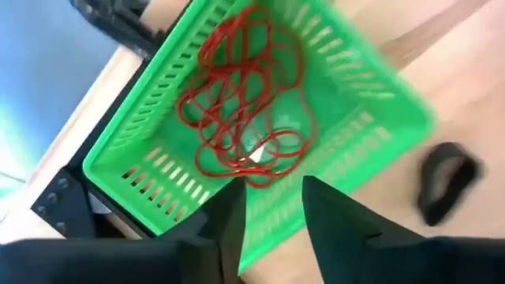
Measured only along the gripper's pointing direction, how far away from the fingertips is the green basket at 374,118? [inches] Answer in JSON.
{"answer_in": 1.7}
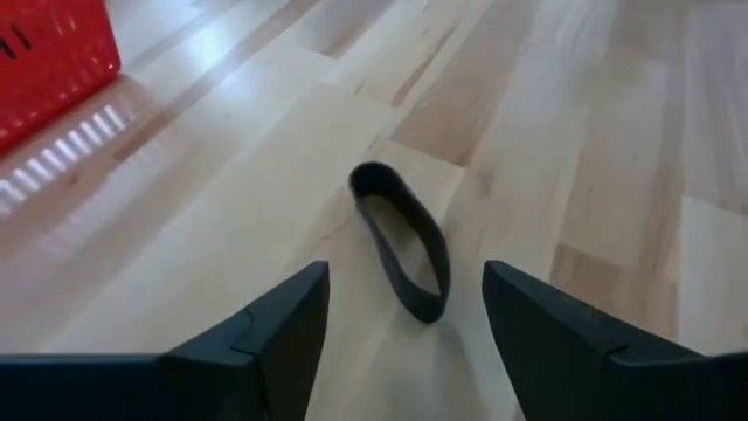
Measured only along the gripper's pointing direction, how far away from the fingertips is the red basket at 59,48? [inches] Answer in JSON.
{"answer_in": 3.1}
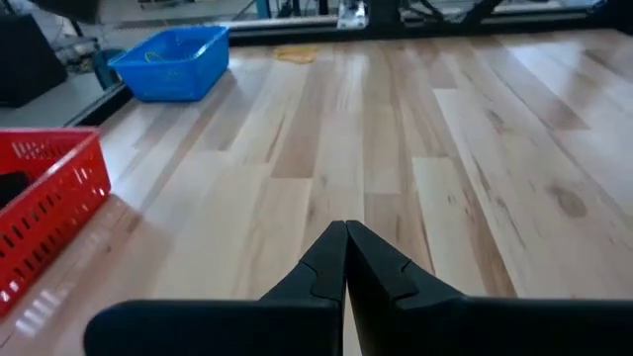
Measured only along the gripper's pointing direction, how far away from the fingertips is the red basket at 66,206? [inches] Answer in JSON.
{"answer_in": 4.7}
